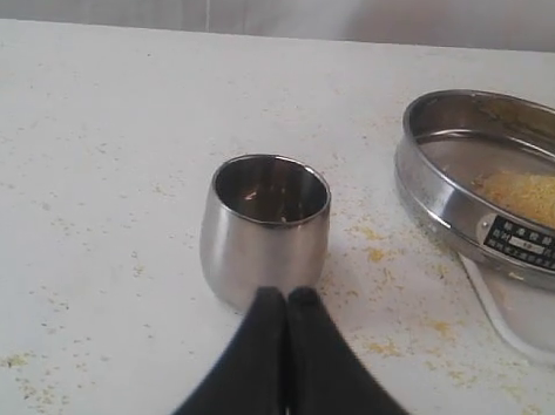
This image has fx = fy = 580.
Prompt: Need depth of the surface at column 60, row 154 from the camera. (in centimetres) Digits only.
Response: 44.0

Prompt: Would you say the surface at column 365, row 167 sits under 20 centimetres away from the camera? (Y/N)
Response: N

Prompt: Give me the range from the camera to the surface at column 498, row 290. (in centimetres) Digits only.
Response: 38.1

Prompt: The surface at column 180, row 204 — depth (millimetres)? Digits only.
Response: 407

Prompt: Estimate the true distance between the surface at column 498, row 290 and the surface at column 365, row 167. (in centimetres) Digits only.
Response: 15.3

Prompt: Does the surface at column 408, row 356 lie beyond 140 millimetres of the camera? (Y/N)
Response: Y

